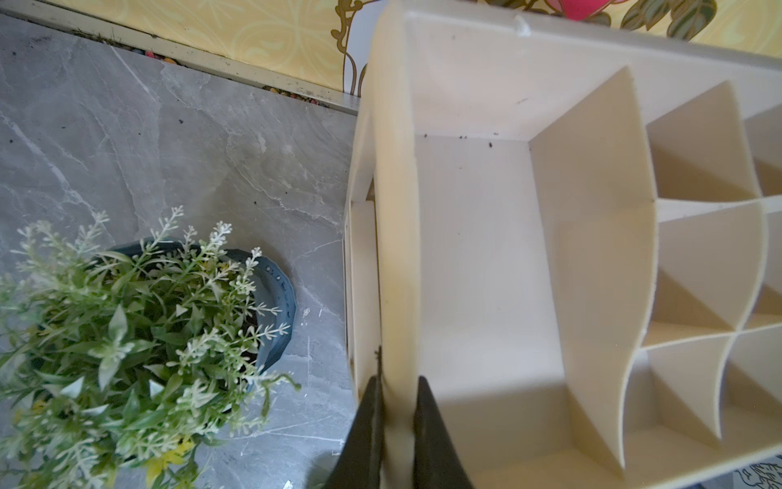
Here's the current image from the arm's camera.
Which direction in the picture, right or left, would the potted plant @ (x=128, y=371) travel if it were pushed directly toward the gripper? right
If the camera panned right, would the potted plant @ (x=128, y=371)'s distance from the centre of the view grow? yes
